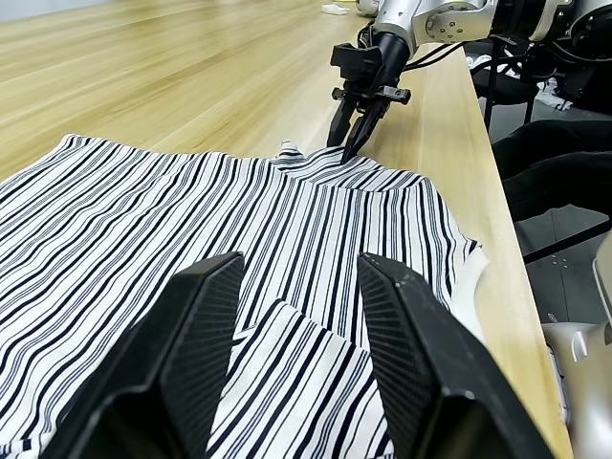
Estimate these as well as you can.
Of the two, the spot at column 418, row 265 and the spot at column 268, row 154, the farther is the spot at column 268, row 154.
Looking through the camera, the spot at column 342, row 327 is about 7.7 in away.
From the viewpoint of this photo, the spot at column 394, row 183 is 12.4 in away.
